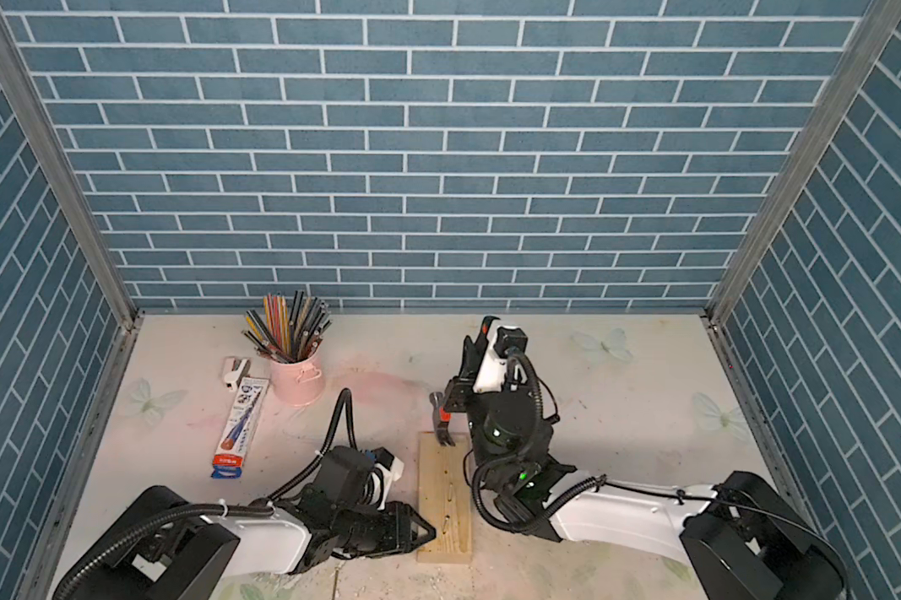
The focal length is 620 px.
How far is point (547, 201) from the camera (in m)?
1.073
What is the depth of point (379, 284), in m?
1.225
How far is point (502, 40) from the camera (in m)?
0.868
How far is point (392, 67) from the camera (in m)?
0.900
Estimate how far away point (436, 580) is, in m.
0.893
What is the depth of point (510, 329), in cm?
72.7
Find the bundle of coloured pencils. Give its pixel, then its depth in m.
(281, 329), 1.044 m
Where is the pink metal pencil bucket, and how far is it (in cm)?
(295, 384), 103.2 cm
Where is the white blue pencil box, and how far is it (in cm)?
(230, 453), 100.9 cm
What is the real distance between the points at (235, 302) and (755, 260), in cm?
100.5
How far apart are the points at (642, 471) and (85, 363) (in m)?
0.989
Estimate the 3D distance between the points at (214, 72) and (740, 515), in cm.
87.6
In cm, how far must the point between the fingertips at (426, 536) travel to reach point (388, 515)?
10.3
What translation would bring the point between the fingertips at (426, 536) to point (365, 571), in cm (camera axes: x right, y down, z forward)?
-9.0, 5.3, 0.3
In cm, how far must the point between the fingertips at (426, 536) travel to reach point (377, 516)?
11.6
